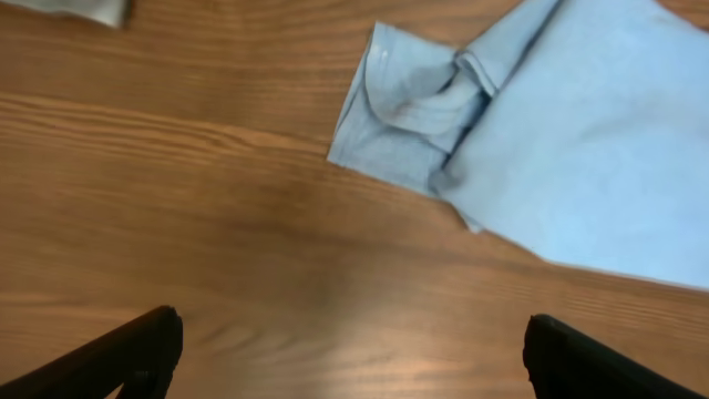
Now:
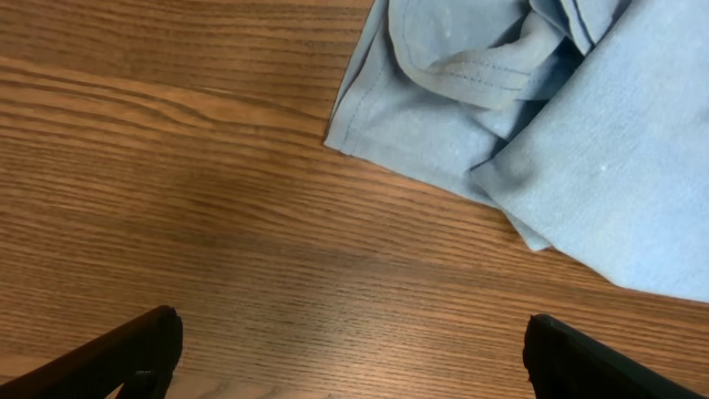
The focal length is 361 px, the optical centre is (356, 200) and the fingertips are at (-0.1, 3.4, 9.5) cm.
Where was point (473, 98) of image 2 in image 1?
[417, 128]
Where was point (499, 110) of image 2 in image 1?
[439, 135]
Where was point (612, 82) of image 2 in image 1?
[513, 114]
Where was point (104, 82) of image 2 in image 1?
[187, 123]
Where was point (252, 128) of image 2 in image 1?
[279, 150]
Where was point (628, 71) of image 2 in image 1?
[524, 106]
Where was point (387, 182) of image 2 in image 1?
[371, 185]
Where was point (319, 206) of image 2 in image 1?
[325, 203]
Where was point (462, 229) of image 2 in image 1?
[427, 219]
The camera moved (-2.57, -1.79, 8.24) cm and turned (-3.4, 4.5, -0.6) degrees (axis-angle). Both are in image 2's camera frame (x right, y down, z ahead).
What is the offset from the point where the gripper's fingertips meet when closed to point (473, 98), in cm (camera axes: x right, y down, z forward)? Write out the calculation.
Same point in image 1: (417, 128)
Lens distortion: small
Corrected for the turn = (417, 128) rotated by (3.4, -4.5, 0.6) degrees = (390, 107)
Parallax in x = 390 - 473 = -83 px
Pixels from centre = 390 - 356 = 34 px
Depth = (focal length · move right - pixels from centre · move ahead) / parallax = (361 · (-2.57) - 34 · 8.24) / (-83) = (-927.77 - 280.16) / (-83) = -1207.93 / (-83) = 14.6 cm
Right of the camera = (x - centre x) · depth / focal length = (473 - 356) · 14.6 / 361 = 4.7 cm
Down from the camera = (y - centre y) · depth / focal length = (98 - 200) · 14.6 / 361 = -4.1 cm
Offset = (right, down, depth) - fingertips = (4.7, -4.1, 14.6) - (-0.1, 3.4, 9.5) = (4.8, -7.5, 5.1) cm
Would closing now pinch that exact spot? no
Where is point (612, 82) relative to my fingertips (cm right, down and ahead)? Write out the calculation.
Same point in image 1: (513, 114)
Lens distortion: small
Corrected for the turn = (513, 114) rotated by (3.4, -4.5, 0.6) degrees = (483, 96)
Parallax in x = 483 - 612 = -129 px
Pixels from centre = 483 - 356 = 127 px
Depth = (focal length · move right - pixels from centre · move ahead) / parallax = (361 · (-2.57) - 127 · 8.24) / (-129) = (-927.77 - 1046.48) / (-129) = -1974.25 / (-129) = 15.3 cm
Right of the camera ≈ 11.0 cm
Down from the camera ≈ -5.1 cm
Offset = (right, down, depth) - fingertips = (11.0, -5.1, 15.3) - (-0.1, 3.4, 9.5) = (11.1, -8.5, 5.8) cm
Would closing now pinch that exact spot? no
